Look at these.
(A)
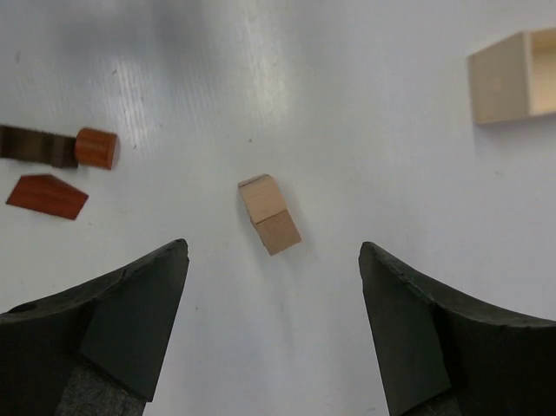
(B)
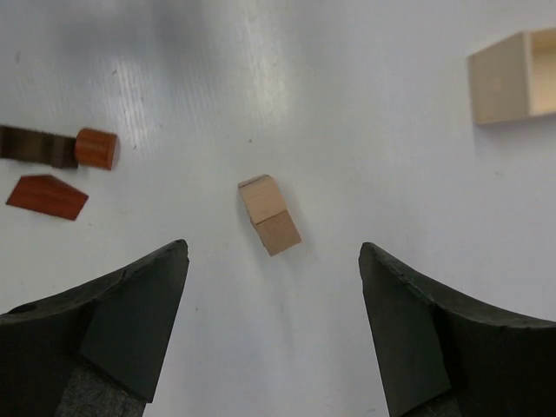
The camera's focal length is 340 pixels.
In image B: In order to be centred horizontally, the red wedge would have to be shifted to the right.
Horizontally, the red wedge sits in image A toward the left.
